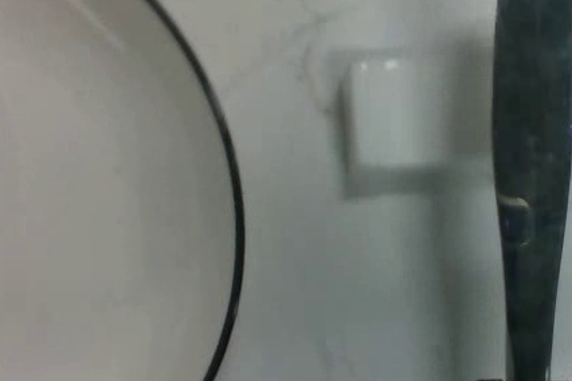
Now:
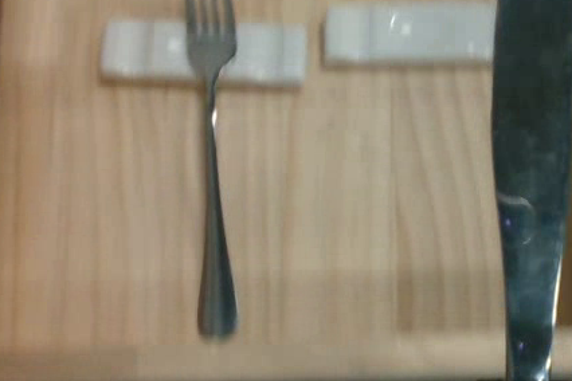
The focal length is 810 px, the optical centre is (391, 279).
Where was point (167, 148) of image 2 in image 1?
out of view
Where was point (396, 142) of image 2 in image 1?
out of view
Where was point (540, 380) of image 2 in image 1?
moved
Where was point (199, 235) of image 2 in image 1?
out of view
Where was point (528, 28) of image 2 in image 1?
moved
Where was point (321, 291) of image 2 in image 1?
out of view
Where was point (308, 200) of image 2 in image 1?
out of view
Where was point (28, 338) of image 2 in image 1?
out of view
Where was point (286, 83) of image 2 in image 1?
out of view
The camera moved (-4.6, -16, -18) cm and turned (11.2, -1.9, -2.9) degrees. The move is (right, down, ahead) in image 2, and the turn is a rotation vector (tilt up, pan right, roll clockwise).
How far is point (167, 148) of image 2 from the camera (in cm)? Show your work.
In image 1: out of view, so can't triangulate
Estimated depth ~ 45.3 cm
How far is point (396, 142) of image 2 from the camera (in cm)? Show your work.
In image 1: out of view, so can't triangulate
Estimated depth ~ 45.6 cm
